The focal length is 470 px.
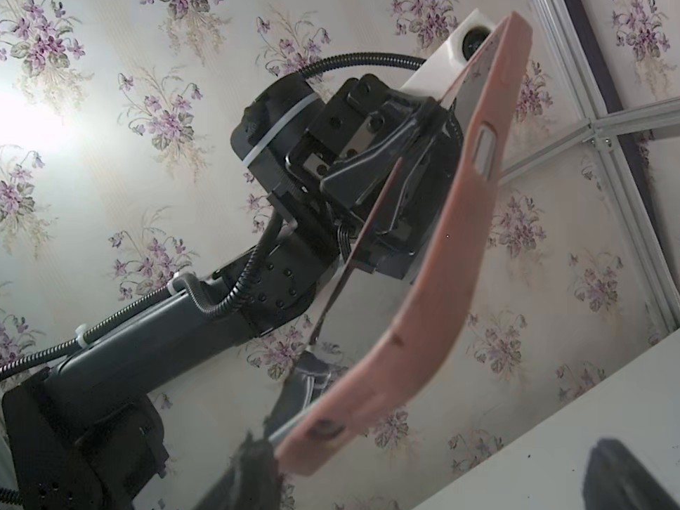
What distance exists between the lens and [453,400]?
33.41 inches

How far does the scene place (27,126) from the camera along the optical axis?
0.76 metres

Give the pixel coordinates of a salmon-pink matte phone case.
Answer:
(447, 249)

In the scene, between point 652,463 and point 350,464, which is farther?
point 350,464

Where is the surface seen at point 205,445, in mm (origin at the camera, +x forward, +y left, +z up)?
(837, 197, -272)

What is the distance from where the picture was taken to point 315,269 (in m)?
0.35

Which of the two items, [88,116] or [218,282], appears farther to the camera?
[88,116]

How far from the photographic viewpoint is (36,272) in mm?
785

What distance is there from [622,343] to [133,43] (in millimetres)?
965

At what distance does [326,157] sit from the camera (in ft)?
0.90

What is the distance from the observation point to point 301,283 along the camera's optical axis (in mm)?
352

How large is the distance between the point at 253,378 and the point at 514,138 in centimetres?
58.1

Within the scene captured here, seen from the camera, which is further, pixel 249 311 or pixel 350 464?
pixel 350 464

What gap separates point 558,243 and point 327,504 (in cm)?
57.7

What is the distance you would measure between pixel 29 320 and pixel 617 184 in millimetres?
962

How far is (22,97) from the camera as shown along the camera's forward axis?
0.75 m

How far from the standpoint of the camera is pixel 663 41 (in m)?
0.62

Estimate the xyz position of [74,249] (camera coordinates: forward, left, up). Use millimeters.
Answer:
(784, 376, 16)
